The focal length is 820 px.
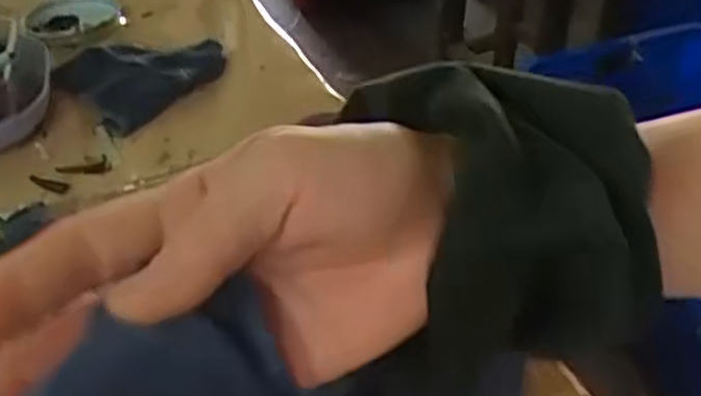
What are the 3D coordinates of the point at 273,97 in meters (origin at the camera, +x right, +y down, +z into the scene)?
(-0.060, -0.078, 0.634)

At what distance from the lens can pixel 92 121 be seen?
58.9 centimetres

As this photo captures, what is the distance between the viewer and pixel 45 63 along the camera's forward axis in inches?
24.55

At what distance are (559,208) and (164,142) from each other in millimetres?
408

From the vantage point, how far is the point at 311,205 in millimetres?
218

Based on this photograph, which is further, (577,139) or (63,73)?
(63,73)

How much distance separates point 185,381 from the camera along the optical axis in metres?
0.218

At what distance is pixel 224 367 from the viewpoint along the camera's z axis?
0.224 meters

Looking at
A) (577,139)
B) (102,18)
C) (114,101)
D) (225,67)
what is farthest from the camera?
(102,18)

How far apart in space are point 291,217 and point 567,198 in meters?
0.080

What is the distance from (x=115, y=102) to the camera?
58.9cm

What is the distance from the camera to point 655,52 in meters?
1.477

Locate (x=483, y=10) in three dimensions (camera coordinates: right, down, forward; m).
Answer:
(0.367, -0.516, 2.260)

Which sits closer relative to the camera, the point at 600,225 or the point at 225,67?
the point at 600,225

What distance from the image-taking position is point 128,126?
0.590m

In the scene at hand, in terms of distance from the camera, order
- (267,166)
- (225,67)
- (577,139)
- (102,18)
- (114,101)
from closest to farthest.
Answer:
(267,166) < (577,139) < (114,101) < (225,67) < (102,18)

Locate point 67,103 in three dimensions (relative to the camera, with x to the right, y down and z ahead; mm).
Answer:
(-207, -69, 595)

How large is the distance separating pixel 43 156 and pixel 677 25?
1337 mm

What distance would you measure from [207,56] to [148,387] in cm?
46.3

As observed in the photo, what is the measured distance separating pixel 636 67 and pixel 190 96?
3.524 ft

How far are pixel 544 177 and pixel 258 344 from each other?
0.096 metres

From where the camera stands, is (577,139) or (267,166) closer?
(267,166)

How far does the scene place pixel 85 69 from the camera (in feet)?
2.034
